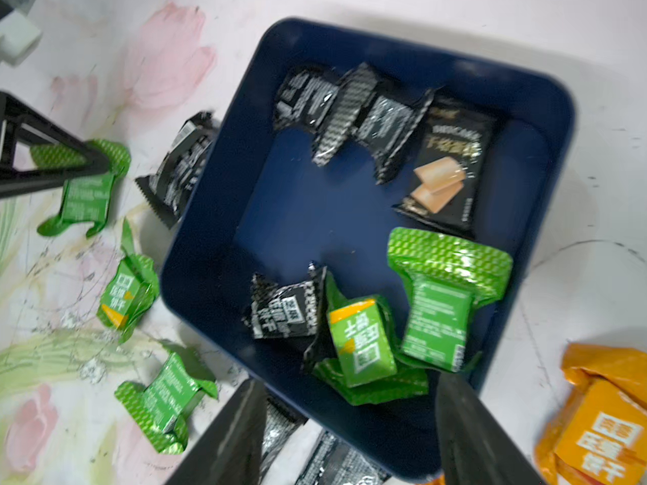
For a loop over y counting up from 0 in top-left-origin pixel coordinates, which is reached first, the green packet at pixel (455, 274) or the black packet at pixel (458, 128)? The black packet
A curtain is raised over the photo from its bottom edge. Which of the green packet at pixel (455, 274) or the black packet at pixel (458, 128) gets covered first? The green packet
